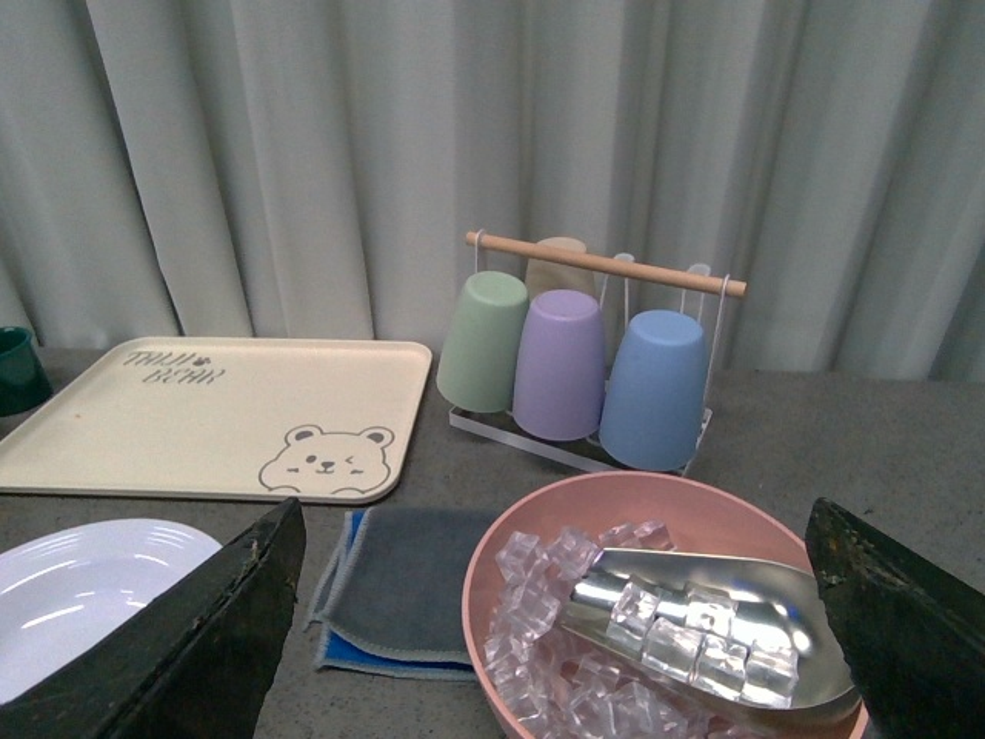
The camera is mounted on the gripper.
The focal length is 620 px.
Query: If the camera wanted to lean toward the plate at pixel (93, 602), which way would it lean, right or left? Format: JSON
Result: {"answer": "left"}
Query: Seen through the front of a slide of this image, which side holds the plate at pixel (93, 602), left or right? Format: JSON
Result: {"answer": "left"}
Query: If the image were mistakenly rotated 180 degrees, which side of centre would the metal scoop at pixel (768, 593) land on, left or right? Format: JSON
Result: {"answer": "left"}
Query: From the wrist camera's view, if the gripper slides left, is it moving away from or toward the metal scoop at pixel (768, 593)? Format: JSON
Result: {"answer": "away from"}
